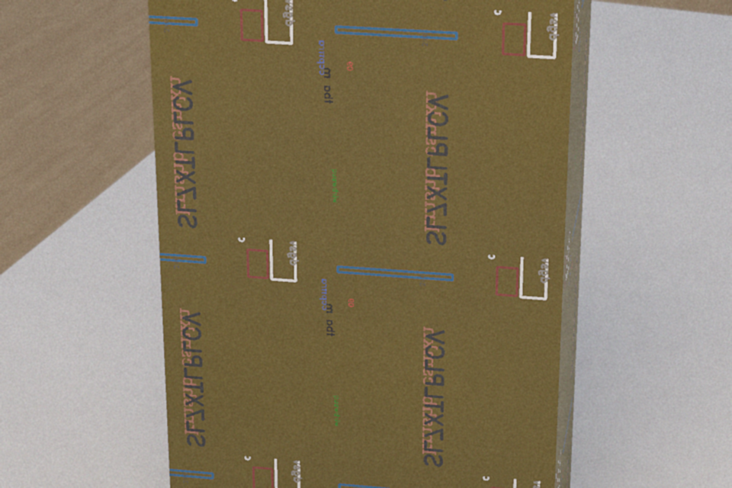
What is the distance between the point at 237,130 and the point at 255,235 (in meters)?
0.026

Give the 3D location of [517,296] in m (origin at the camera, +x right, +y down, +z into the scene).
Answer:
(0.035, 0.012, 0.498)

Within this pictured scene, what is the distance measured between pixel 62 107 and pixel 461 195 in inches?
82.97

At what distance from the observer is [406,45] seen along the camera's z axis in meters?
0.477

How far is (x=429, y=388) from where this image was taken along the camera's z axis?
512 millimetres

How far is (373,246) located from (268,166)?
31 millimetres

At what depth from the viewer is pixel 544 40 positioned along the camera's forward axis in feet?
1.547

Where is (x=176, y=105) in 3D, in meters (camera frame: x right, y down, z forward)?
(-0.044, -0.032, 0.493)

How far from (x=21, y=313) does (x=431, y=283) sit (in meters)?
0.233

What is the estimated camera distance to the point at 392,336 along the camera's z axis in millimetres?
508

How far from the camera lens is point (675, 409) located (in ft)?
2.088

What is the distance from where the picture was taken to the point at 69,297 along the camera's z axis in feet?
2.318

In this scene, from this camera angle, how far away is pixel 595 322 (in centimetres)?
68.9

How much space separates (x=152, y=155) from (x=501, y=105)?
359 mm

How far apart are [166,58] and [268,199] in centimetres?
4.0

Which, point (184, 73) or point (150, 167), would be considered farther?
point (150, 167)

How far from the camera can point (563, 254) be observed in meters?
0.492

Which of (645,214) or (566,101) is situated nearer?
(566,101)

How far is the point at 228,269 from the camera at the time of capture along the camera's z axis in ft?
1.666

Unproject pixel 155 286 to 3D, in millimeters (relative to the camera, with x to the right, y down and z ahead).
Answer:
(-70, 14, 714)
